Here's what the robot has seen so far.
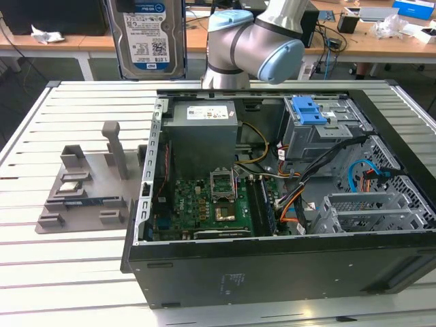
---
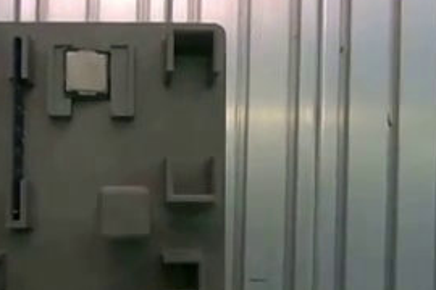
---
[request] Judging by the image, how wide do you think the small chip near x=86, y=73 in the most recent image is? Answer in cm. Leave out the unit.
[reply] 3.3
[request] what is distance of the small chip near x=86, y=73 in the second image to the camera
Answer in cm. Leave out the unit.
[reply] 48.3
